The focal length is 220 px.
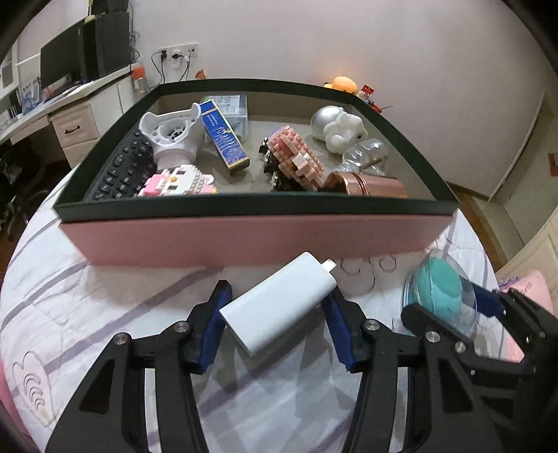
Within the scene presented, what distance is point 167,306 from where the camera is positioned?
0.356 feet

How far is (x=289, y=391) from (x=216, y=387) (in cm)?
3.8

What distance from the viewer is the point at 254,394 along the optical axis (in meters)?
0.086

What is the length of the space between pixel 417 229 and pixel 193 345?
14.9cm

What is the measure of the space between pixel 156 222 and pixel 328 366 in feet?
0.385

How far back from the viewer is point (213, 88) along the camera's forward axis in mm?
231

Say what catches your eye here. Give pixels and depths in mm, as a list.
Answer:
- white rectangular plastic power adapter (279, 303): 83 mm
- black keyboard (119, 170): 132 mm
- copper-coloured metal tin (370, 183): 126 mm

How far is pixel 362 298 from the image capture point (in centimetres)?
12.8

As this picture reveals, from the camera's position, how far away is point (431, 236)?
13.8 centimetres

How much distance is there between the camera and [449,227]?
18.5 cm

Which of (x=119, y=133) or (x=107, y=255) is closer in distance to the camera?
(x=107, y=255)

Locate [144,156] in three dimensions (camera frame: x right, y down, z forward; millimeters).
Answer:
(-116, -65, 160)

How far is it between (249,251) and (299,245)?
2.8cm

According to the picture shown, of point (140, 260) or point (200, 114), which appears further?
point (200, 114)

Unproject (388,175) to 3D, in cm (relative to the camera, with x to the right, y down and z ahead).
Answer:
(12.4, -5.9, 20.3)

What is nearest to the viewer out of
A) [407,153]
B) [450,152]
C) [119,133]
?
[119,133]

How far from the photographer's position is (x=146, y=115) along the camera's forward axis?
13.8cm

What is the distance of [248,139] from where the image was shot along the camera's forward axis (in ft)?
0.737
